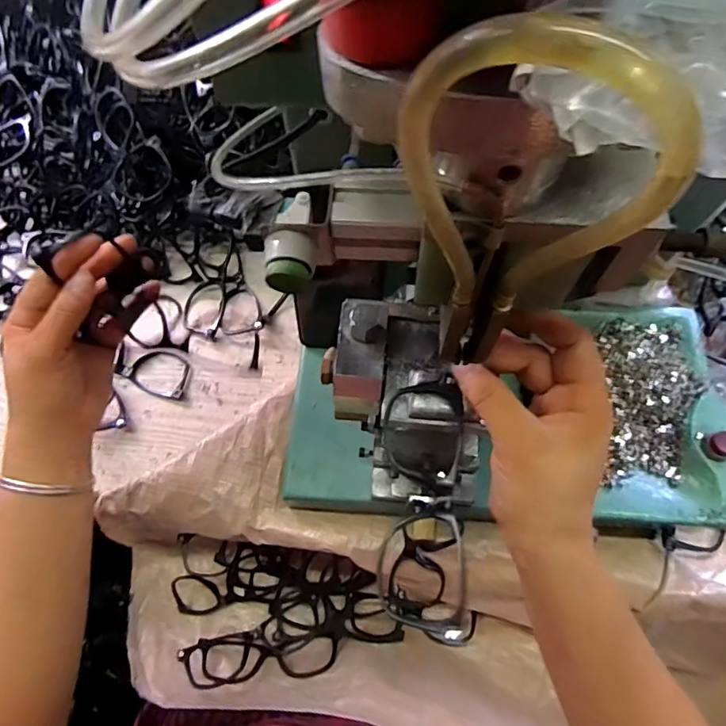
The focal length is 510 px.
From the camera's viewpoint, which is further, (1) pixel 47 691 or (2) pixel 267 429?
(2) pixel 267 429

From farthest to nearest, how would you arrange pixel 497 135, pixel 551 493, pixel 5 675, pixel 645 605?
pixel 645 605
pixel 5 675
pixel 551 493
pixel 497 135

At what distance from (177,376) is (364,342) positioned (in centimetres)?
29.8

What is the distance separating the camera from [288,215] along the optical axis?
23.2 centimetres

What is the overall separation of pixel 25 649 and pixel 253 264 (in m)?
0.414

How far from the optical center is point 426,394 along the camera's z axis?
317mm

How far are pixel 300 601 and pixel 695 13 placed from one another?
0.568 metres

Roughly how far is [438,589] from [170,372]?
35.0 centimetres

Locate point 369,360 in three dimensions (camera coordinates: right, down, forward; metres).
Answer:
(0.004, -0.002, 0.324)

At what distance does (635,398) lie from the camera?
44.8 cm

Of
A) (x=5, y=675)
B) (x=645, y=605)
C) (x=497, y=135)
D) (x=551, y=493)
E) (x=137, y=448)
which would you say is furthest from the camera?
(x=137, y=448)

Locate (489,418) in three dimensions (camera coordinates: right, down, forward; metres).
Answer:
(0.069, 0.030, 0.275)

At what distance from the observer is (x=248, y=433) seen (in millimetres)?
490

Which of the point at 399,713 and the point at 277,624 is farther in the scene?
the point at 277,624

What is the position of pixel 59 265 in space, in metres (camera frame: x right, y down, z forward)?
(-0.211, -0.067, 0.351)

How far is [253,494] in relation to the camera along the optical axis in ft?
1.554

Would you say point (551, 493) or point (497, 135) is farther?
point (551, 493)

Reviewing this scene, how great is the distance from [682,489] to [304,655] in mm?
394

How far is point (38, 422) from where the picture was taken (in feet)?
1.141

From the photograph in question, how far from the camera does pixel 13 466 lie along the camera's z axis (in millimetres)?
353

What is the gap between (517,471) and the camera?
26.8cm

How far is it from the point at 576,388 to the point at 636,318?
0.254 meters

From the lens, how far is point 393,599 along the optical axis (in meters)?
0.468
